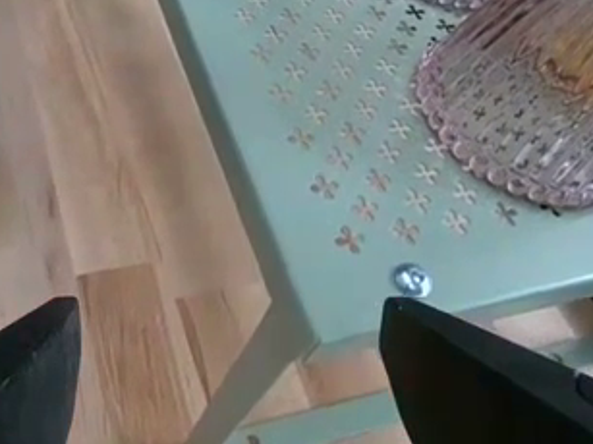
Tell me the distance between the surface at <244, 248> and the surface at <89, 298>. Report lengths in metres.
0.084 m.
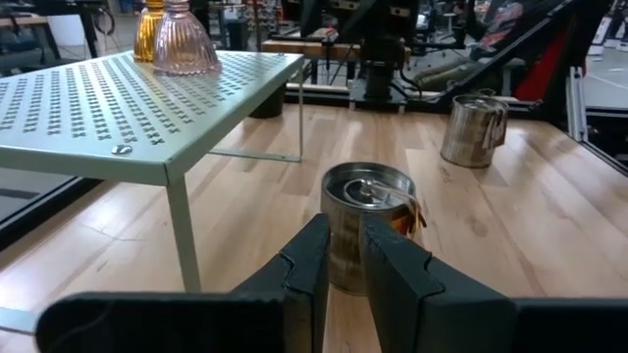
Tell me the distance between the surface at <439, 206> and the surface at <31, 324>. Report lengths in metres.
0.407 m.
